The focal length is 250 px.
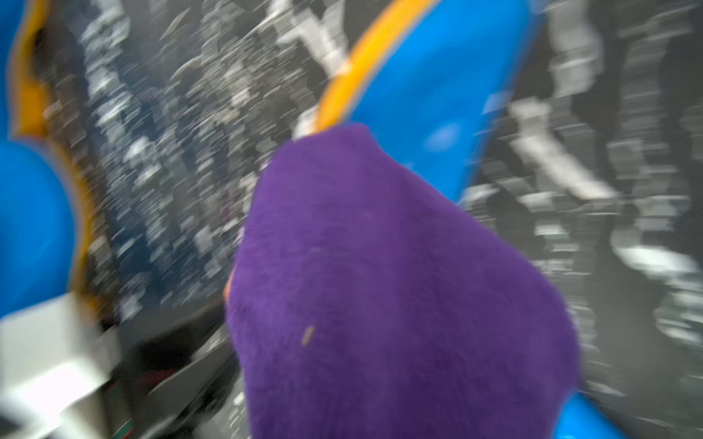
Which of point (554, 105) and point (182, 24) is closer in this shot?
point (554, 105)

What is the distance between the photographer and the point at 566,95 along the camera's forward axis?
0.153 metres

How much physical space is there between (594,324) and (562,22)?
0.584 feet

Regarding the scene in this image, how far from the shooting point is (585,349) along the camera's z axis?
160 mm

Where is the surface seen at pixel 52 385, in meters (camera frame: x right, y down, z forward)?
(-0.099, 0.053, 0.084)

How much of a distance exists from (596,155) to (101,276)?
18.68 inches

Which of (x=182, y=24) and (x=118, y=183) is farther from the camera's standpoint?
(x=118, y=183)

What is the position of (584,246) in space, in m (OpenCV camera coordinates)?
(0.155, 0.015, 0.156)

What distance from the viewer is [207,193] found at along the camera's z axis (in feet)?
0.781

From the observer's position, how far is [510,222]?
16.7 centimetres

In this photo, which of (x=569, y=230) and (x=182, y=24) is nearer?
(x=569, y=230)

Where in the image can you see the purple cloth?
[399,284]

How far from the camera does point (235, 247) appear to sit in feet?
0.765

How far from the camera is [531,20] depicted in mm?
155

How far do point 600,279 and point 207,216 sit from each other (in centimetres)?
31.0

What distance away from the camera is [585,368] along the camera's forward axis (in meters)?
0.161

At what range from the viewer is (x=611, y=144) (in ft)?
0.488

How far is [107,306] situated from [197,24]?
0.310 metres
